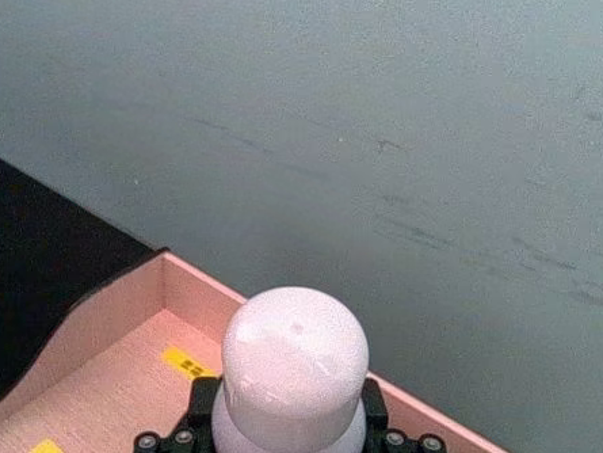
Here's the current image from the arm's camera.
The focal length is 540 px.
> Give the 3D distance separating the box at (88, 403) and the cap at (289, 364).
(A) 0.12 m (B) 0.27 m (C) 0.08 m (D) 0.18 m
(B)
> Give the 3D distance separating the spot at pixel (351, 113) and the spot at pixel (122, 90).
(A) 0.26 m (B) 0.13 m (C) 0.52 m (D) 0.07 m
(A)
> Give the 3D distance separating the spot at pixel (267, 4) and the spot at pixel (339, 72).
(A) 0.15 m (B) 0.07 m (C) 0.28 m (D) 0.55 m
(B)
> Give the 3D distance separating the spot at pixel (343, 281) and the spot at pixel (68, 156).
(A) 0.62 m (B) 0.39 m
(B)
> Looking at this photo, what's the depth of the spot at pixel (115, 286)?
(A) 0.36 m (B) 0.08 m (C) 0.17 m (D) 0.04 m
(A)
